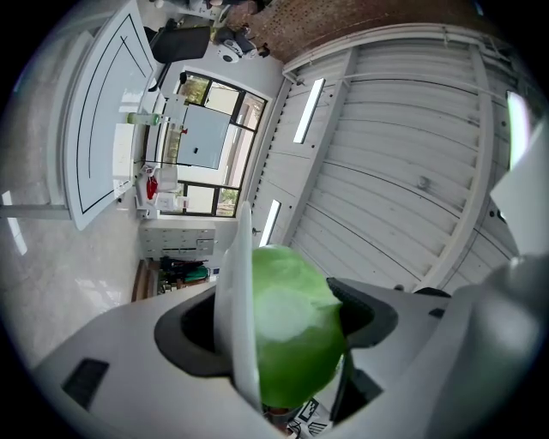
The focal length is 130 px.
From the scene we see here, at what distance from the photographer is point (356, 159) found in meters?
1.410

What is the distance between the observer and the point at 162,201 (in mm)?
2124

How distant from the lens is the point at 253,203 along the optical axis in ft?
12.027

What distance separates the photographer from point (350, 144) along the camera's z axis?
1.454 meters

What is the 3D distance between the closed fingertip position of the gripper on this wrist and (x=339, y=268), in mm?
1808

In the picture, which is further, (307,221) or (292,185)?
(292,185)

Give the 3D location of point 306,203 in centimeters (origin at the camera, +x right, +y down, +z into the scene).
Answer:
(49.8, -26.0, 206.9)

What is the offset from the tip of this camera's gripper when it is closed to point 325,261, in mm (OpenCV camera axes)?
(708, 561, 1653)

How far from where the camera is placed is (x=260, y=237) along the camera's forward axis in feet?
10.830

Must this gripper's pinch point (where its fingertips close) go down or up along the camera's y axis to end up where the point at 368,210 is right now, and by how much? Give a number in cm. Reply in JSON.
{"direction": "up", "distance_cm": 15.9}

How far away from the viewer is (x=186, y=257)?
9.857 ft

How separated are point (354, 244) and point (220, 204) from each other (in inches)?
134.57

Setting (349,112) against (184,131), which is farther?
(184,131)

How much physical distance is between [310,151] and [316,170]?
1.532 ft

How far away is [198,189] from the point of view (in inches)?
119.46

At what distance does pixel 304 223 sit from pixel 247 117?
3.033m

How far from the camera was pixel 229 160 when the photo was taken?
315.2cm

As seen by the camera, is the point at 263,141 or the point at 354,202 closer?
the point at 354,202

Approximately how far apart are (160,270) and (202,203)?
225.3 cm

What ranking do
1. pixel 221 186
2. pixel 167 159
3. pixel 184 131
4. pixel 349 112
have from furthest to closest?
pixel 221 186 > pixel 167 159 > pixel 184 131 > pixel 349 112

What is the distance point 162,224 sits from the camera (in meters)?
2.452

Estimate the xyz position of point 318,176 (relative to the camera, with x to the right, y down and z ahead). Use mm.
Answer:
(655, -669, 1887)

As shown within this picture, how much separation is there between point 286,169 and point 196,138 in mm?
1886

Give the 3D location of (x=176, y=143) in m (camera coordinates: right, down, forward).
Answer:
(-2.269, -1.734, 2.272)

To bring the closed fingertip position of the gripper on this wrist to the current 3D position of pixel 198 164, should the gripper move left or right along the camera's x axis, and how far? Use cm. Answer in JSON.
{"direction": "left", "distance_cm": 157.8}

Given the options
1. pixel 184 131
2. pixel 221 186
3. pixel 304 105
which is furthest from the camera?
pixel 221 186

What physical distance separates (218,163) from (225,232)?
6.887 ft
